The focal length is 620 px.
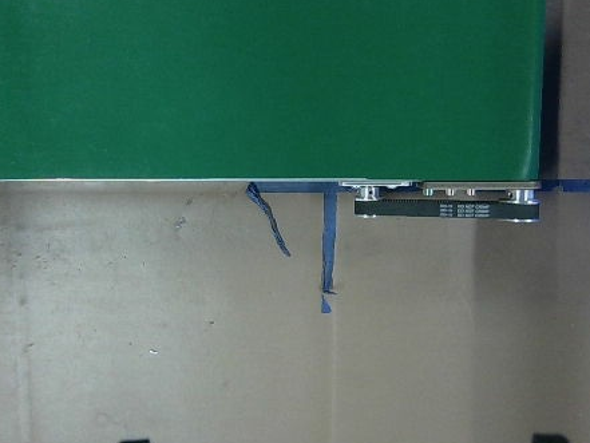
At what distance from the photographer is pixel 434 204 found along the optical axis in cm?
42.8

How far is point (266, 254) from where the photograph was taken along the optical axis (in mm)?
493

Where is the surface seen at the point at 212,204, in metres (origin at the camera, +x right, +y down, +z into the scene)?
(-0.065, -0.014, 0.488)

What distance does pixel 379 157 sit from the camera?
415 millimetres

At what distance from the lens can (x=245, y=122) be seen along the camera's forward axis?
0.412m

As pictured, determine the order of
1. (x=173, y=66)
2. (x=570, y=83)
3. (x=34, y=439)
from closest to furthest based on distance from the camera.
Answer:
(x=173, y=66) → (x=570, y=83) → (x=34, y=439)

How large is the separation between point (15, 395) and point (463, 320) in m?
0.369

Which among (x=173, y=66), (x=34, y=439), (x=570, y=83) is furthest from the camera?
(x=34, y=439)

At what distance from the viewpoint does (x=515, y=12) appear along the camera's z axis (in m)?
0.406

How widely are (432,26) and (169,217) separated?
0.788 feet

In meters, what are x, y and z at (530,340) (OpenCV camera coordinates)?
(0.190, 0.096, 0.501)

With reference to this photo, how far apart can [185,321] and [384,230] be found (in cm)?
17.5

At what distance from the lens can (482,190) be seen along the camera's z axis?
422 mm

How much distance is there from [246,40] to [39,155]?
0.157m

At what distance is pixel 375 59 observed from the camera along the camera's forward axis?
1.343 ft

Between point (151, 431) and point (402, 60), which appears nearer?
point (402, 60)

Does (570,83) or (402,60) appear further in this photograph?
(570,83)

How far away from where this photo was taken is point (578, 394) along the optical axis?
50.6cm

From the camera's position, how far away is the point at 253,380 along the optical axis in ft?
1.654

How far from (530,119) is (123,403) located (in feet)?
1.238

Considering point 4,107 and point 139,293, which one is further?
point 139,293

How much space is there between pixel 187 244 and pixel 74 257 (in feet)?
0.298

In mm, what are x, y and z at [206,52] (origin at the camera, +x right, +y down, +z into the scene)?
(-58, -110, 408)
